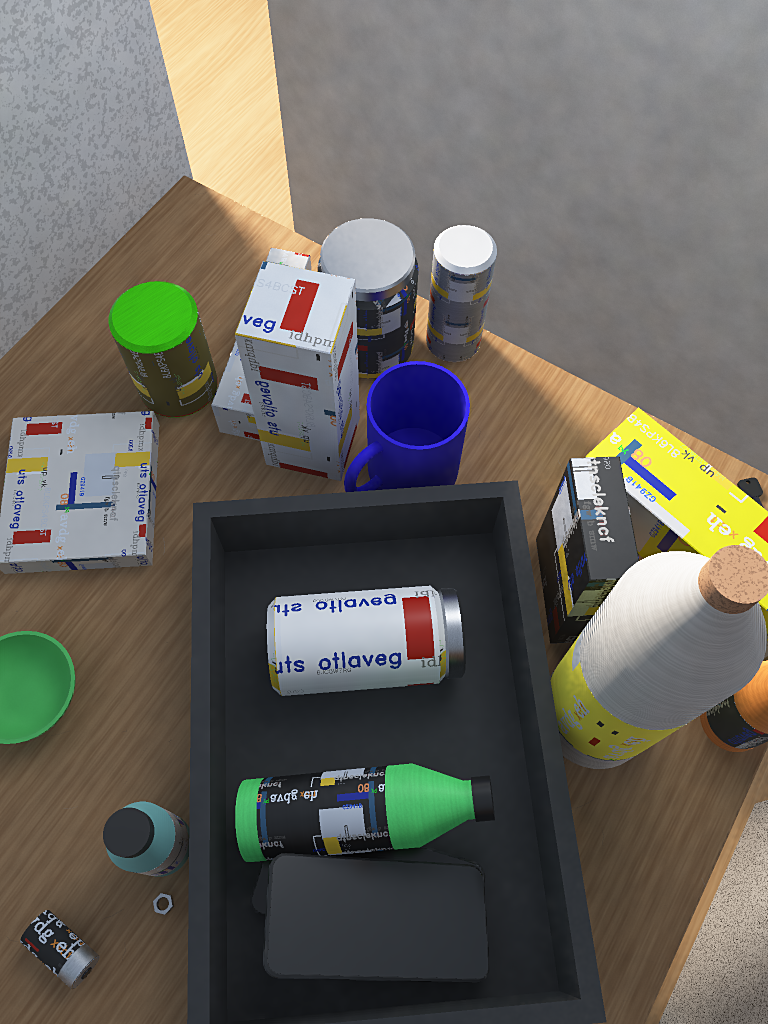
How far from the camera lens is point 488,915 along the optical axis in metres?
0.636

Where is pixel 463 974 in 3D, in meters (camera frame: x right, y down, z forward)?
(0.054, 0.313, 0.593)

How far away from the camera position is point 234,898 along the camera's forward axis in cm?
63.9

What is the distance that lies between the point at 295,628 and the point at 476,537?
0.644 ft

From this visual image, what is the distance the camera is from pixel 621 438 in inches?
28.66

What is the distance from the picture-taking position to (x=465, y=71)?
0.874 metres

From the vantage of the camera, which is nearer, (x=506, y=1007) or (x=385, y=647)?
(x=506, y=1007)

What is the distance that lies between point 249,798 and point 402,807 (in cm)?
10.8

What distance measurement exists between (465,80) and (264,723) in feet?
2.152

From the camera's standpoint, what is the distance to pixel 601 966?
2.052 feet

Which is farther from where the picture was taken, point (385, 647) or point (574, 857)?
point (385, 647)

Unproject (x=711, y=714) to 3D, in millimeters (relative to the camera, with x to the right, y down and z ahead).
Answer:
(253, 156, 676)

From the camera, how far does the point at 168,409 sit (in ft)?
2.613

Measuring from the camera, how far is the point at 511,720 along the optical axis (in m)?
0.695

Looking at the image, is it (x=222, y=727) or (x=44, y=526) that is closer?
(x=222, y=727)

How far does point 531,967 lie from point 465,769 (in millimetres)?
143

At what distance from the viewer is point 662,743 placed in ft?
2.270
